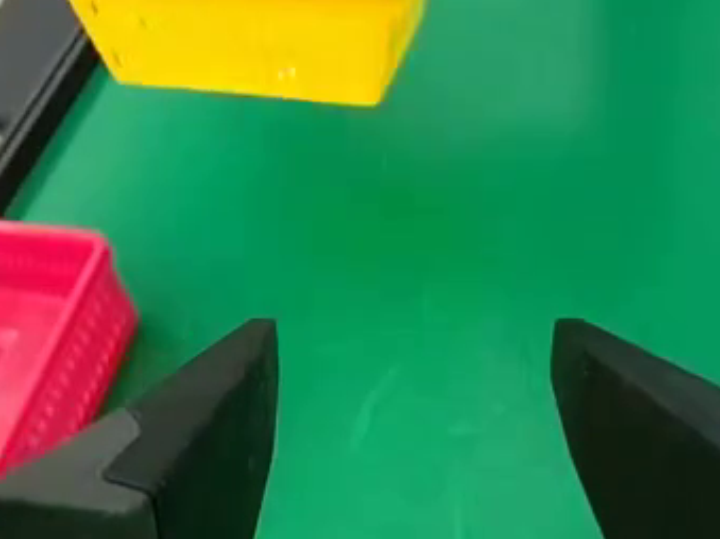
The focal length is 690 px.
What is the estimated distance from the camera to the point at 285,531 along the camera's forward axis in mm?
290

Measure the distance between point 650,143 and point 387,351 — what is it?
0.547 feet

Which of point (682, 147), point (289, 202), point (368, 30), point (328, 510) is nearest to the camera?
point (368, 30)

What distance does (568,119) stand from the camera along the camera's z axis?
36.1 cm

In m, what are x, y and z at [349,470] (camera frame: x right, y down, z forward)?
(-0.005, 0.085, 0.296)

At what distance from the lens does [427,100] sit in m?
0.392

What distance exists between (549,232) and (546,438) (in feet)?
0.326

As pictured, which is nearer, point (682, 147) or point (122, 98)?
point (682, 147)

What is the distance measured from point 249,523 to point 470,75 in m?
0.345

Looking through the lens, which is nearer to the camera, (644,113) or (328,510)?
(328,510)

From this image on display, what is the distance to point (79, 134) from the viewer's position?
0.457 metres

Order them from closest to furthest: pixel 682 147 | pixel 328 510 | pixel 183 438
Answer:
pixel 183 438, pixel 328 510, pixel 682 147

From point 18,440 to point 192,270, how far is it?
0.125m

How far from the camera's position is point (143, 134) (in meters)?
0.440

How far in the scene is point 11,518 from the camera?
0.040 meters

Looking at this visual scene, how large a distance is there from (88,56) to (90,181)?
0.386ft

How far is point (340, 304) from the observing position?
1.111 ft

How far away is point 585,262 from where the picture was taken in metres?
0.317

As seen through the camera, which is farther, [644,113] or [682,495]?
[644,113]

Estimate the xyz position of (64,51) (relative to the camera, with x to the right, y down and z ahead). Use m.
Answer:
(-0.215, -0.158, 0.488)

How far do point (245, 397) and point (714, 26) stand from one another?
0.379 metres

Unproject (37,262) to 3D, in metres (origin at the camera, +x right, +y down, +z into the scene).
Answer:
(-0.166, -0.004, 0.349)

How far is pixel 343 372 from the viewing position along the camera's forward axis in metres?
0.320
